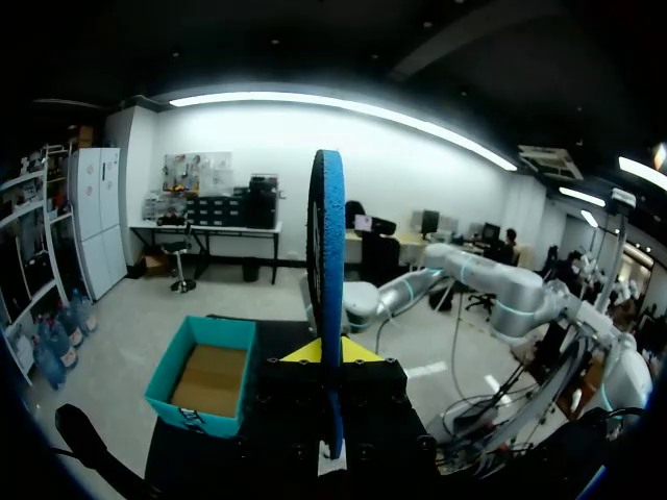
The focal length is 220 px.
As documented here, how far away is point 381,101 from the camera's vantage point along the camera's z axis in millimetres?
2319

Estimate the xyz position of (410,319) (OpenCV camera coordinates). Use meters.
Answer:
(0.904, 0.759, 2.444)

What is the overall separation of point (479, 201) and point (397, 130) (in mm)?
2189

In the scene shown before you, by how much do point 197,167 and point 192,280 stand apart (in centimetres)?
165.8

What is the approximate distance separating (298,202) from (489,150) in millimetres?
3293

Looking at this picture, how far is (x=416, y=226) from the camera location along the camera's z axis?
3452 millimetres

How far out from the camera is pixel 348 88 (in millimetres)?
2281

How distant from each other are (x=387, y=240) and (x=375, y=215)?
1311mm

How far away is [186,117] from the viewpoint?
7.667 ft

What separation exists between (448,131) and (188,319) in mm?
3564

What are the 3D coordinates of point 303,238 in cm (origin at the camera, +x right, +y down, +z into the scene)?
(-45.2, -26.1, 324.0)

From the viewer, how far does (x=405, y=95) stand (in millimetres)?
2380

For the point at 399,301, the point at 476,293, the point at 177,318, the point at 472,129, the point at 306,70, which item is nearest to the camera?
the point at 399,301

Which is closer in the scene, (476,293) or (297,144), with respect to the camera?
(297,144)

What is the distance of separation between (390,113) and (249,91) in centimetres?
182.0

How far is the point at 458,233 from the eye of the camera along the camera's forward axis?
3.709 metres

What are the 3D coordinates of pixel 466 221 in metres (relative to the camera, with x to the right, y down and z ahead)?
(2.548, -0.662, 3.670)

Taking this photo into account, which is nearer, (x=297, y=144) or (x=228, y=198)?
(x=228, y=198)

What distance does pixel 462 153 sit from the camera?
10.627 ft

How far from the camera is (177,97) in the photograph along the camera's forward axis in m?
1.742

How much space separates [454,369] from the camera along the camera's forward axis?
1677 mm

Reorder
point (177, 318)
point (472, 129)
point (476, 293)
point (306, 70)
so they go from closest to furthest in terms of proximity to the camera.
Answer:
point (177, 318)
point (306, 70)
point (472, 129)
point (476, 293)

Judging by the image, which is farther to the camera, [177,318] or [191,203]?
[191,203]
